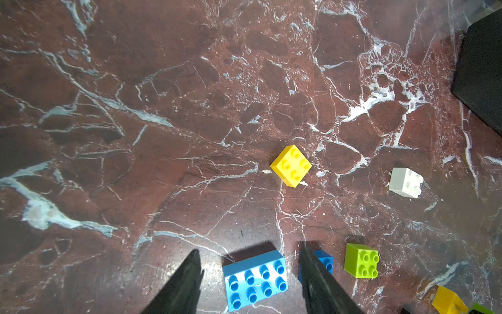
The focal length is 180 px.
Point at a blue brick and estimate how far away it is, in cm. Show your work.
Location: (255, 277)
Edges: (225, 289), (285, 270)
Size in the image = √((285 − 225)² + (289 − 270)²) = 63 px
Physical size ≈ 6.1 cm
Distance = focal length × physical size / size in the image = 180 × 6.1 / 63 = 17.4 cm
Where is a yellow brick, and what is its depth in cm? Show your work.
Location: (291, 166)
Edges: (280, 154), (303, 177)
Size in the image = √((303 − 280)² + (177 − 154)²) = 33 px
Physical size ≈ 3.4 cm
Distance = focal length × physical size / size in the image = 180 × 3.4 / 33 = 18.5 cm
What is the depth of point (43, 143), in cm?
14.7
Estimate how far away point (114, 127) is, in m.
0.16
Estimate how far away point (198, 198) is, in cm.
18.1
